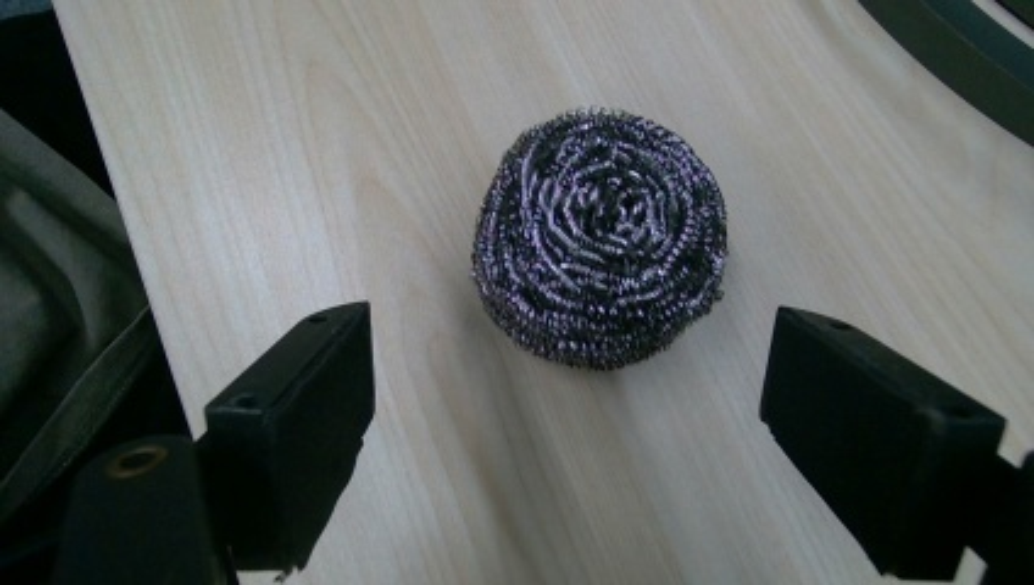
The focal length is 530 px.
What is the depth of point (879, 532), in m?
0.07
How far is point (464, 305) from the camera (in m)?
0.15
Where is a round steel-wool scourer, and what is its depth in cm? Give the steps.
Location: (598, 240)
Opposite edges: (476, 240), (725, 240)
Span in the image = 725 − 476 = 249 px
Physical span ≈ 5.8 cm
Distance = focal length × physical span / span in the image = 530 × 5.8 / 249 = 12.3 cm
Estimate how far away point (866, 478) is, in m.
0.07
